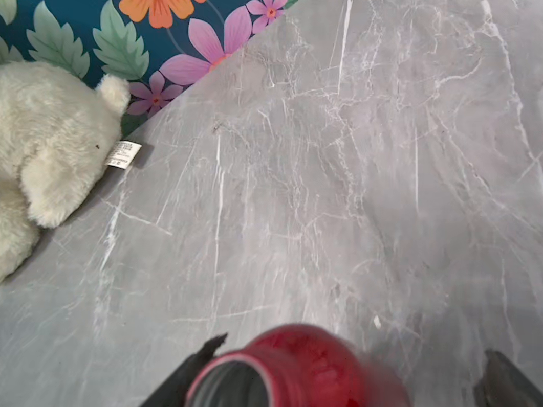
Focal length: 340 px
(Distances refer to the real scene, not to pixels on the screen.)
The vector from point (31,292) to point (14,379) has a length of 2.4 in.
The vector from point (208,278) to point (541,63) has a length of 10.9 in.
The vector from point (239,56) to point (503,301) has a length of 12.5 in.
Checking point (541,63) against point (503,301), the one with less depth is point (503,301).
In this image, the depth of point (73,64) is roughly 15.1 in.
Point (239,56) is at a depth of 14.4 in.
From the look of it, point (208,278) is 10.0 in from the camera.
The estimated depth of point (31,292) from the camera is 12.7 in.
